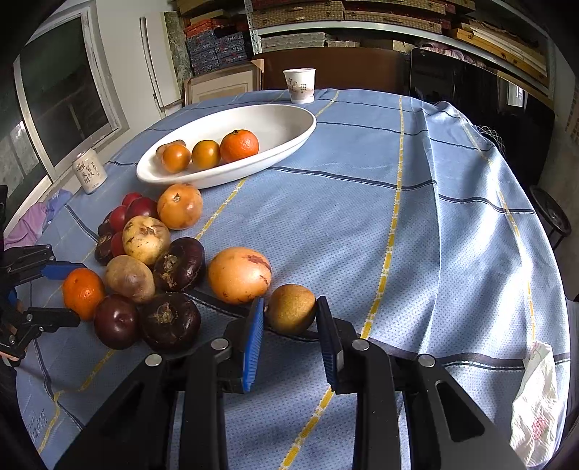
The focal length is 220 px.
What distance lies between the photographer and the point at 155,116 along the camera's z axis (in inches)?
46.05

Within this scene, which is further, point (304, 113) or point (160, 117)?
point (160, 117)

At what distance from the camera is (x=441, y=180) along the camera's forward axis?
0.677 ft

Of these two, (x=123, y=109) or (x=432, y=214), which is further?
(x=123, y=109)

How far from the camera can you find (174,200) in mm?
177

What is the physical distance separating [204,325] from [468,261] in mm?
203

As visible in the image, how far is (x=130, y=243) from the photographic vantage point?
0.145 meters

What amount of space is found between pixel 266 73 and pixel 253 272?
145.1 centimetres

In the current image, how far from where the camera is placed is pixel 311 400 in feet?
0.317

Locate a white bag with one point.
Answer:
[536,401]

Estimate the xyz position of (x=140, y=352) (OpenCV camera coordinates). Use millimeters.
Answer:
(-108, 76, 119)

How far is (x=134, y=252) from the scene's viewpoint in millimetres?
146

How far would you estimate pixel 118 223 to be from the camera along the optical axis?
7.39 inches

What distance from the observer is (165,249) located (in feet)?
0.547

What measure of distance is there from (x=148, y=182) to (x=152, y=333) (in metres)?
0.168

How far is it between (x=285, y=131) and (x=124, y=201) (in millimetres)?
246

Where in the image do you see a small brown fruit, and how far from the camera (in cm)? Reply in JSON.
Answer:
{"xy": [291, 308], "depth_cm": 11.6}

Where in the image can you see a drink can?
(89,176)

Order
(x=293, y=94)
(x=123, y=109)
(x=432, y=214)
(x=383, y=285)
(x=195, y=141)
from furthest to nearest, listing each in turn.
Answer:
(x=123, y=109) → (x=293, y=94) → (x=195, y=141) → (x=432, y=214) → (x=383, y=285)

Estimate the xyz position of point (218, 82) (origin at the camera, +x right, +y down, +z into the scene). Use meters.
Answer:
(-0.490, -1.102, 1.140)
